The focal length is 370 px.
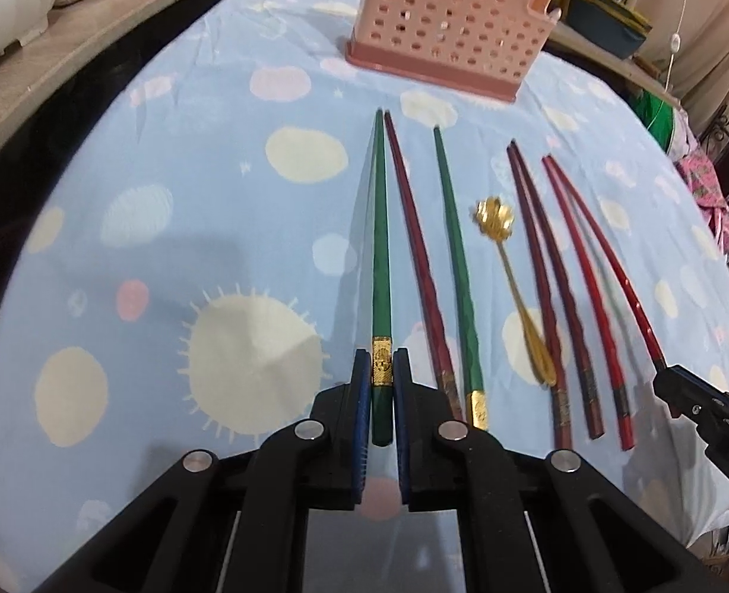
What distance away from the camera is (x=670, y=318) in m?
0.215

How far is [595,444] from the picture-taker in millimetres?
158

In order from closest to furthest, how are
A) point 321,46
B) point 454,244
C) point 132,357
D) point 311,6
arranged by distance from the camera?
point 132,357, point 454,244, point 321,46, point 311,6

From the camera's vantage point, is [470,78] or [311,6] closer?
[470,78]

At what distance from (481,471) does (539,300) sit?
6.32 inches

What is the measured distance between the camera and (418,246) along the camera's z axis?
19.7 cm

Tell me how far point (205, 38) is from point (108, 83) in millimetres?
110

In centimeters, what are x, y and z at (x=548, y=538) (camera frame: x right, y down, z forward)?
(3.4, 4.7, 5.2)

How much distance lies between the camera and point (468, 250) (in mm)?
205

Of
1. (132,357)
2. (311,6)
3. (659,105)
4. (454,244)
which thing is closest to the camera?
(132,357)

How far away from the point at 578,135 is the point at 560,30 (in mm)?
526

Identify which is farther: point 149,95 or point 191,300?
point 149,95

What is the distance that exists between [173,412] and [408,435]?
10.7cm

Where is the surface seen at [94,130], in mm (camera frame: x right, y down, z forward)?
(-210, -120, 201)

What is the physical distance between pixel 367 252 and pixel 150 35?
38.5 cm

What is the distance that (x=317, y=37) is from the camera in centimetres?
30.4

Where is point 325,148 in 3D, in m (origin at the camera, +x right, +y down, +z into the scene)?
(-0.026, -0.095, 0.223)

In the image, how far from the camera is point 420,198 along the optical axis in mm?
218

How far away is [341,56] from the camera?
29.1 cm

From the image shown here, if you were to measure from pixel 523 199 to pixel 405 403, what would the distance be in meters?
0.204

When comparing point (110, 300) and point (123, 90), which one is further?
point (123, 90)

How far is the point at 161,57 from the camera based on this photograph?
0.253m

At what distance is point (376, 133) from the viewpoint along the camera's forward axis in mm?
240
